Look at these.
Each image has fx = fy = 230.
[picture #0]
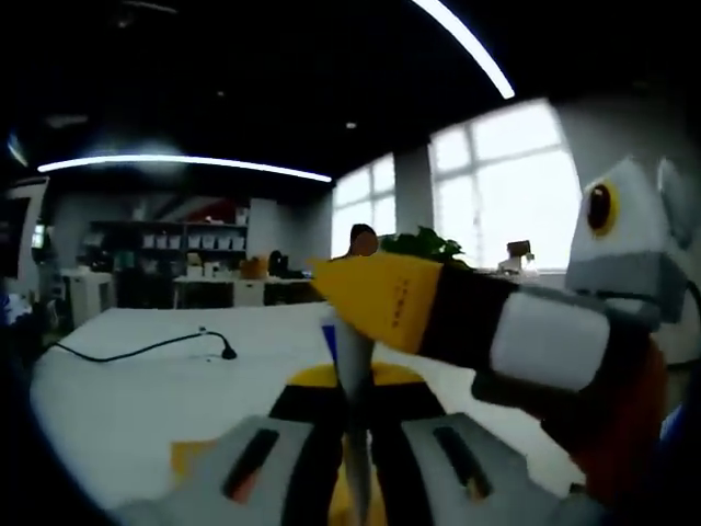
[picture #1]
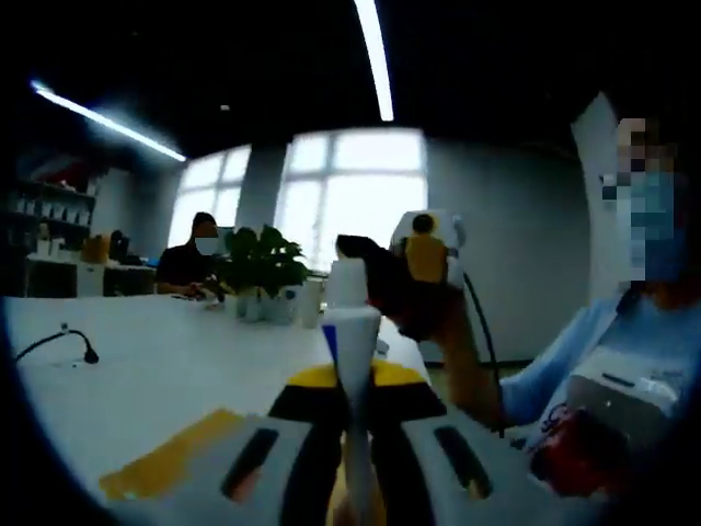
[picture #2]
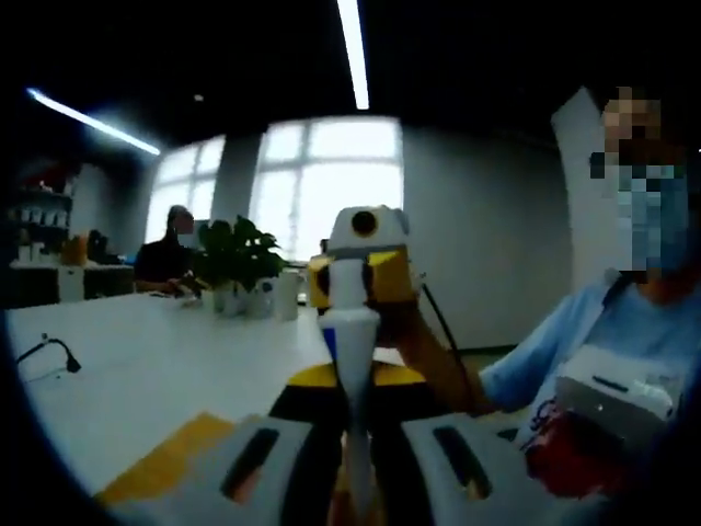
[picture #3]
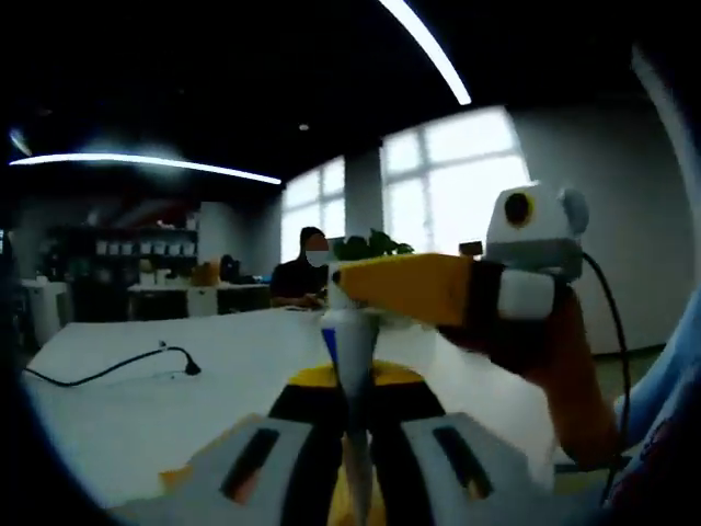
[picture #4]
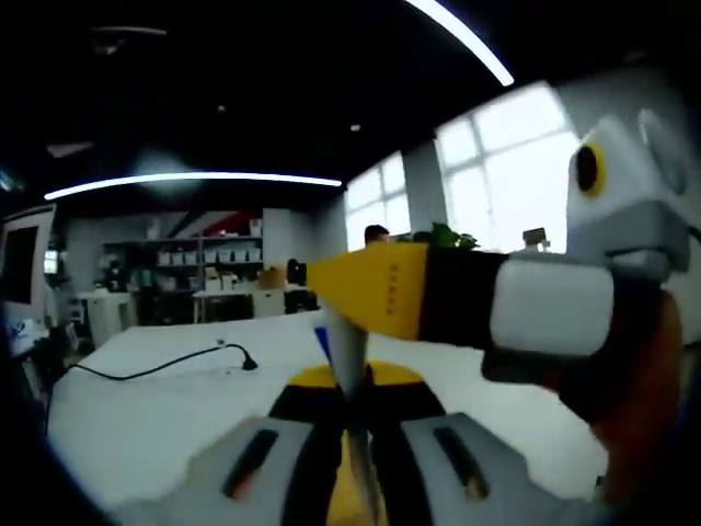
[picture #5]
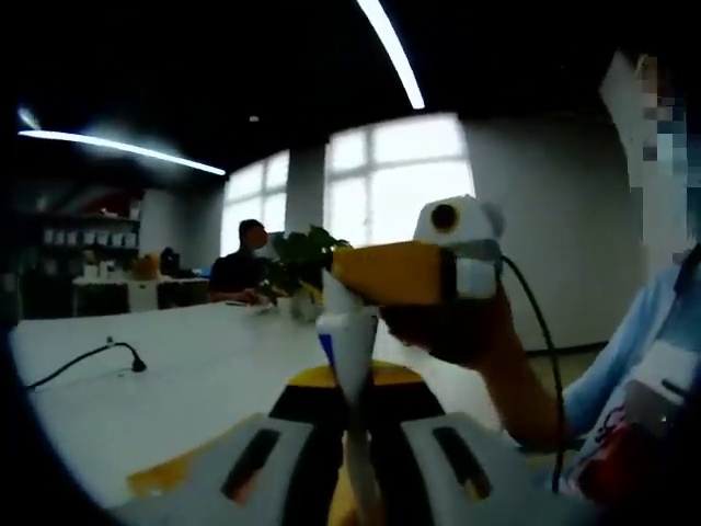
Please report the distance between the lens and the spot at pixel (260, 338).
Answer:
0.59 meters
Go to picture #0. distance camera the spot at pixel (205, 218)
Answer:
4.09 meters
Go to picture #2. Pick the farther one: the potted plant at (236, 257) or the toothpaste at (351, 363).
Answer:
the potted plant
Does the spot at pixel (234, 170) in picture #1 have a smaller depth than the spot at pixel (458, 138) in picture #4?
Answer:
no
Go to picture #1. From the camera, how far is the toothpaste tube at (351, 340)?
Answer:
0.09 meters
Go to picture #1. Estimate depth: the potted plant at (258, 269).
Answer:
0.81 meters
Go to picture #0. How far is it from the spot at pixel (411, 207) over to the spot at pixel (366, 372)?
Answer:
3.05 meters
